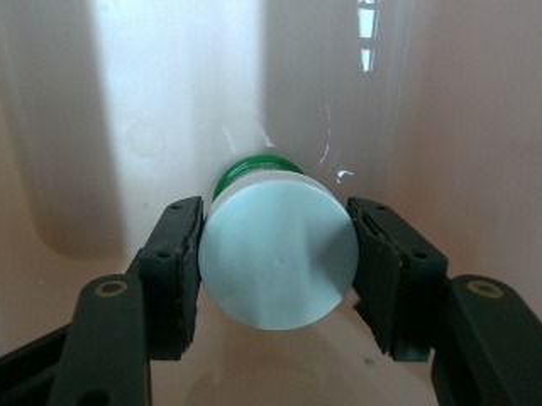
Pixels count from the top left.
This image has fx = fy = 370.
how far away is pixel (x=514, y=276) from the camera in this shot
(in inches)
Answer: I'd estimate 7.6 inches.
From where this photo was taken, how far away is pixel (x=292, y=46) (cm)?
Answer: It's about 12.9 centimeters away.
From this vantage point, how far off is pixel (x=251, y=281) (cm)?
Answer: Depth: 7.7 centimeters.
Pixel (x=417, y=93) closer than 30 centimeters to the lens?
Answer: yes
